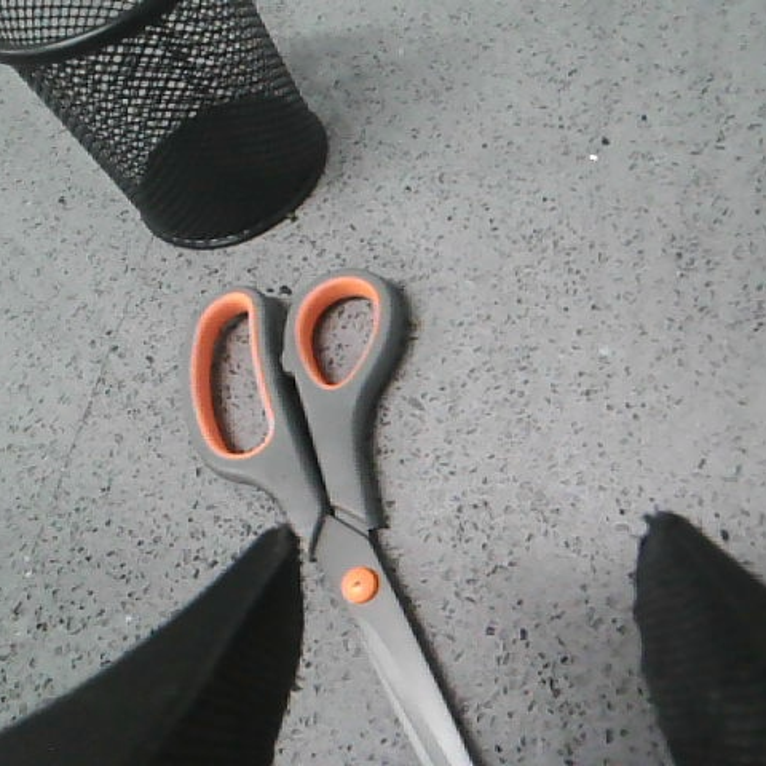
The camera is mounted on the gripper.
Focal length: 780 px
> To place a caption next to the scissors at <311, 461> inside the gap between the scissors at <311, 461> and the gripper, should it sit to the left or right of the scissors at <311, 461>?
right
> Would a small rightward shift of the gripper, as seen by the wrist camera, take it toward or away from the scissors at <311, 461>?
away from
